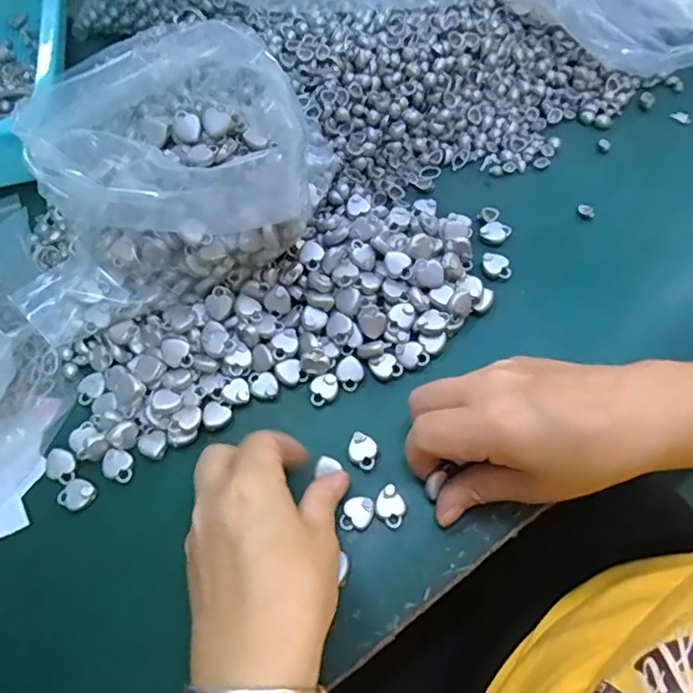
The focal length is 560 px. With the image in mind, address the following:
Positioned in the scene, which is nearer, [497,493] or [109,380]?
[497,493]

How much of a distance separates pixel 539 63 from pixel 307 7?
18.0cm

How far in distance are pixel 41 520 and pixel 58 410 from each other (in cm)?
6.4

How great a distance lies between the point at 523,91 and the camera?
42.6 cm

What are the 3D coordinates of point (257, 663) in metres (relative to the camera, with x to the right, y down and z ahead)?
(-0.033, 0.117, 0.208)

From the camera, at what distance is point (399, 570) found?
29.1cm

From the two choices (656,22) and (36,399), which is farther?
(656,22)

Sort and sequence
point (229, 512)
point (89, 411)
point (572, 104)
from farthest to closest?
1. point (572, 104)
2. point (89, 411)
3. point (229, 512)

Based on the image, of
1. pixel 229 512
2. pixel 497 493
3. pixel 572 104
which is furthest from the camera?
pixel 572 104

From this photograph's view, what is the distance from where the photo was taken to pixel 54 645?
28.4cm

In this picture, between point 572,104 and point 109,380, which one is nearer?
point 109,380

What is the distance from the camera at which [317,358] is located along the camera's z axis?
0.33m

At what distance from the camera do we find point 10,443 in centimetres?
32.6

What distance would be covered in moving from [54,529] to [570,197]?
385mm

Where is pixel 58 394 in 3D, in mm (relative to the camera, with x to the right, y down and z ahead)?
(-175, 29, 342)

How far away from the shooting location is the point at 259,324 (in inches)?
13.43

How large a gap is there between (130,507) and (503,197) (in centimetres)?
31.0

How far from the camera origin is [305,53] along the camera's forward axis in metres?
0.40

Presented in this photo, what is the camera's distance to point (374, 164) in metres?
0.41

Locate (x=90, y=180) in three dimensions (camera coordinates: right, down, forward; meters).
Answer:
(-0.142, -0.092, 0.312)

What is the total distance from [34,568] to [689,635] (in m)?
0.31

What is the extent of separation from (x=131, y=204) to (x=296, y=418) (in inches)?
6.07

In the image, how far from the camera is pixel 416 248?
35.1cm
